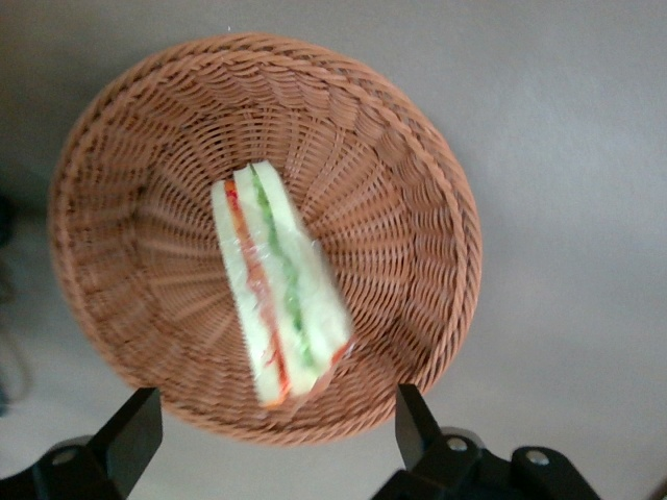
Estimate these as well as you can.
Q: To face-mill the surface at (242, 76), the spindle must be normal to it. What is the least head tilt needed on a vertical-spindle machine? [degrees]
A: 57 deg
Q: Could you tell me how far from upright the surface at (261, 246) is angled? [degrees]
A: 45 deg
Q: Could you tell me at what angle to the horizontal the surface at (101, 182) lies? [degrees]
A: 63 deg
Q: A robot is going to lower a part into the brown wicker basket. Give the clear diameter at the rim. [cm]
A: 27 centimetres
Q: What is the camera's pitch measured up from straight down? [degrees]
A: 20 deg
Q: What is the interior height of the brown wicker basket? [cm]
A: 4 centimetres
